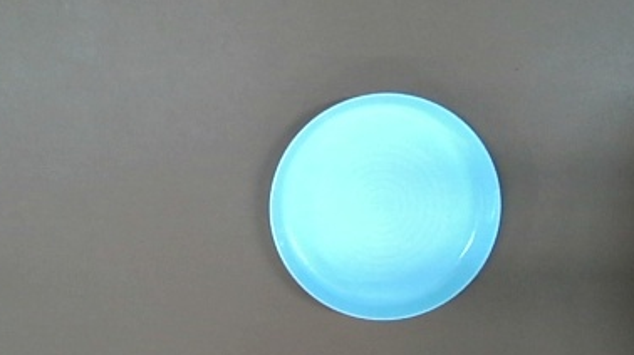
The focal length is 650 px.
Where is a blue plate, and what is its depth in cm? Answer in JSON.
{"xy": [383, 191], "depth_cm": 53.1}
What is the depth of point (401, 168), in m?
0.527
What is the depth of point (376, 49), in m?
0.521
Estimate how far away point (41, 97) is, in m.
0.540
